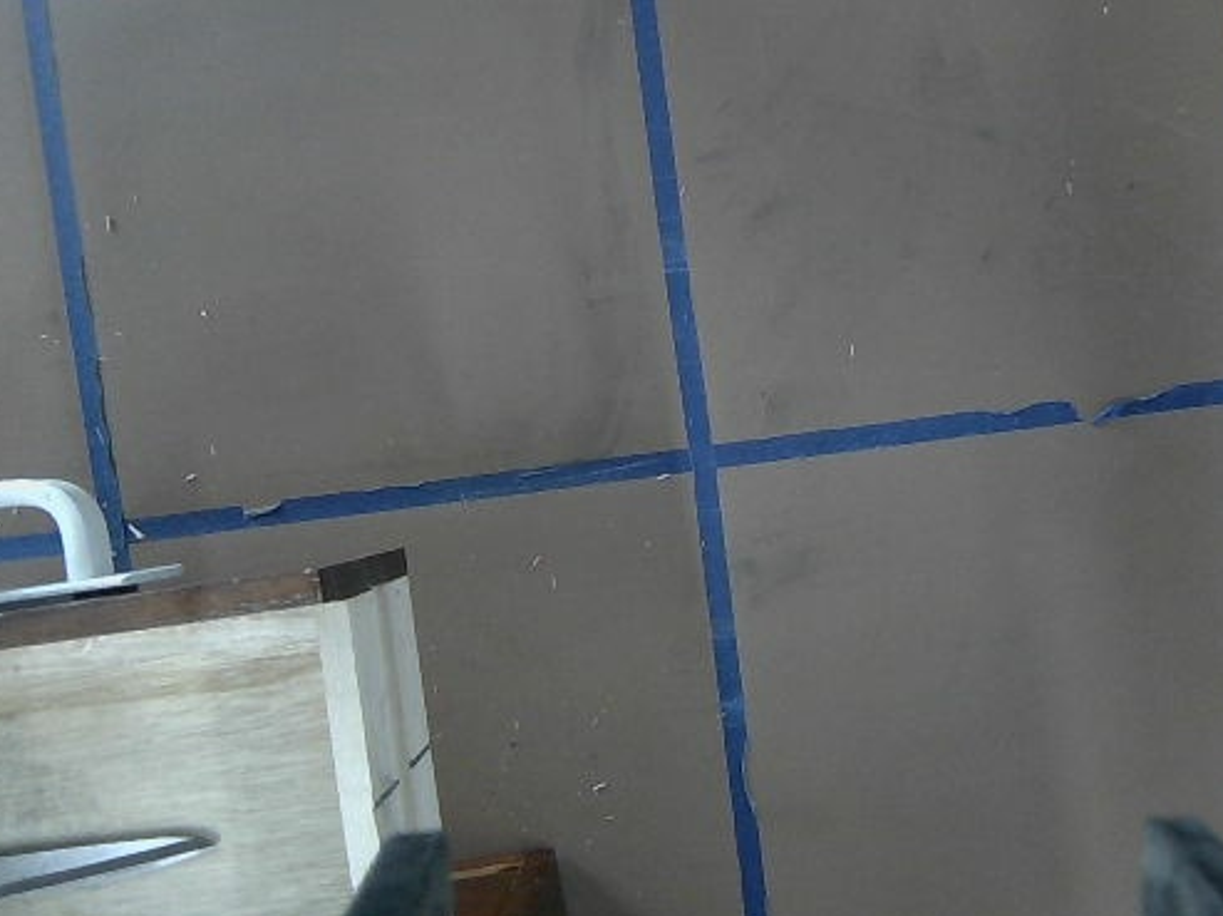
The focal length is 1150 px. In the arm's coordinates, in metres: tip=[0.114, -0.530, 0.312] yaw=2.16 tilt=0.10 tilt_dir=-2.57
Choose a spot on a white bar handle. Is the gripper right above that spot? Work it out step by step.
White bar handle: at (88, 552)
Spot straight below the gripper: (738, 577)
Error right in the picture ≈ -0.225 m
Error up in the picture ≈ 0.022 m
Picture right, in the arm's axes = (cos(yaw), sin(yaw)) = (cos(2.16), sin(2.16)) = (-0.556, 0.831)
Picture up, in the arm's axes = (-sin(yaw), cos(yaw)) = (-0.831, -0.556)
Move = error right * picture right + error up * picture up = -0.225 * (-0.556, 0.831) + 0.022 * (-0.831, -0.556) = (0.107, -0.199) m
Target = tip + move = (0.114, -0.530) + (0.107, -0.199) = (0.221, -0.729) m
Length of the move = sqrt(0.107^2 + (-0.199)^2) = 0.226 m
Lined up (within 0.02 m)? 0.226 >= 0.02, so no
